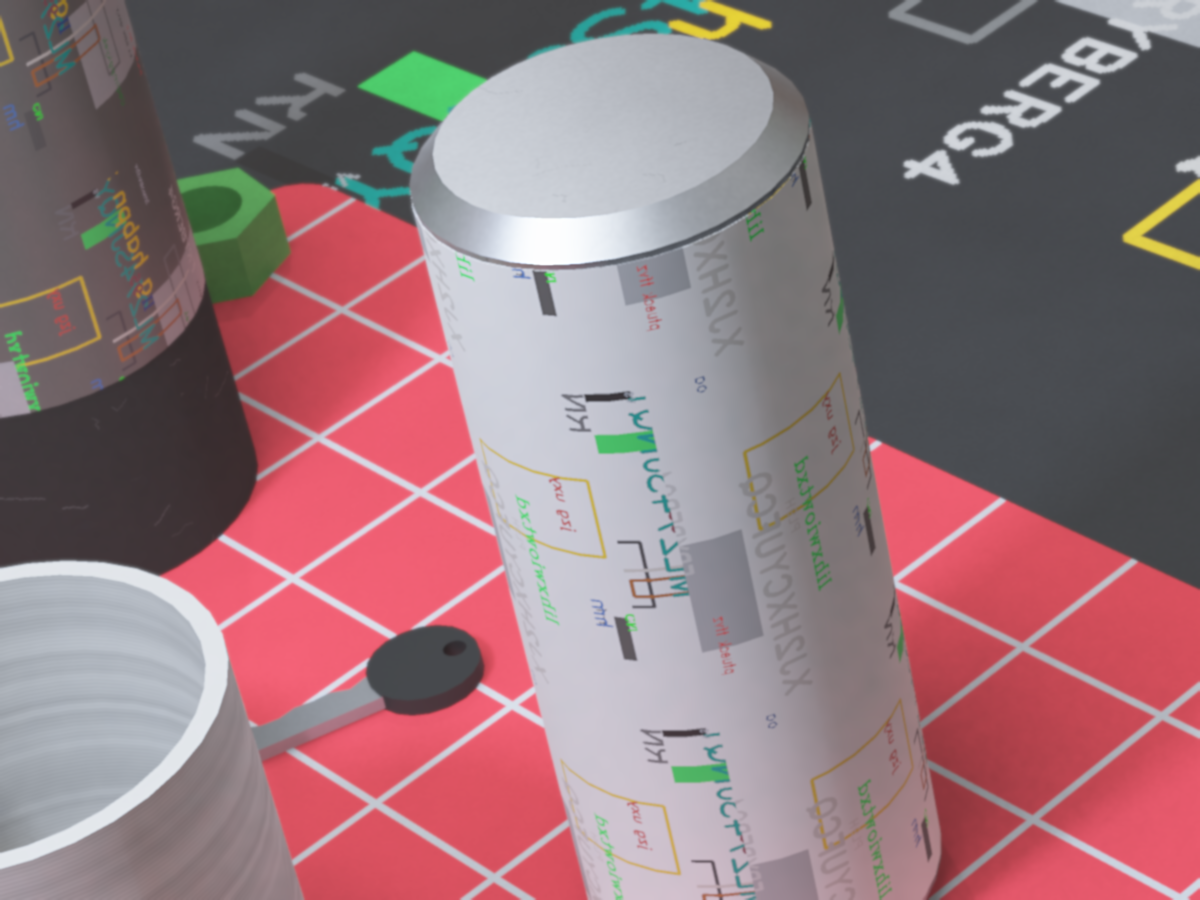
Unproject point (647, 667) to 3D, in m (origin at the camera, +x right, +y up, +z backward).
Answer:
(0.006, -0.029, -0.533)

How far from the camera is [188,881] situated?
1.695 feet

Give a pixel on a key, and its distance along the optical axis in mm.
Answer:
[389,684], 641 mm

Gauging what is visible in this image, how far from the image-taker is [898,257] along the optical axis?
2.370ft

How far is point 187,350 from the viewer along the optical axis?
2.205ft

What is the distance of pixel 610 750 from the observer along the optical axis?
54.6cm

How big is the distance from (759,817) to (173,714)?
8.4 cm

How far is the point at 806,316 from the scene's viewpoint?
1.683ft

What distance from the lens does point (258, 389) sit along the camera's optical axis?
72.5 centimetres

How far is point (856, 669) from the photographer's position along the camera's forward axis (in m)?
0.543

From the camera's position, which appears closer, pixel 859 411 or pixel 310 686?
pixel 859 411

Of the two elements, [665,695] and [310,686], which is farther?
[310,686]

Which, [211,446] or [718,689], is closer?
[718,689]

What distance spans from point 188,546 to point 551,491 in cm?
17.7

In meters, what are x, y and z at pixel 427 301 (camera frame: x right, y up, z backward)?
(-0.032, 0.028, -0.738)

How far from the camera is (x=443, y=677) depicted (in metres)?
0.639

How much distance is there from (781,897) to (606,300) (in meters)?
0.104

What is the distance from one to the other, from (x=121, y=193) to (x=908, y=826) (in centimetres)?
17.7
